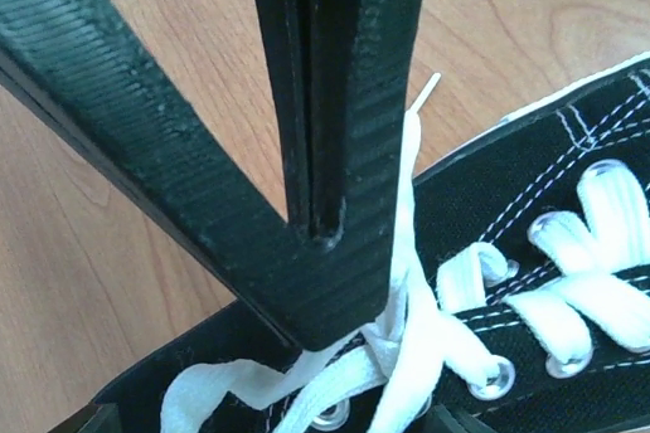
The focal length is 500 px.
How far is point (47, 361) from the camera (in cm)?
21.1
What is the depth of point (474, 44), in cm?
17.4
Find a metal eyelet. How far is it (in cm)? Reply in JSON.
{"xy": [499, 384], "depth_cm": 10.1}
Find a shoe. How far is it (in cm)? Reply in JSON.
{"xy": [528, 315], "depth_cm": 10.0}
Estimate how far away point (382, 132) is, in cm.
6.3
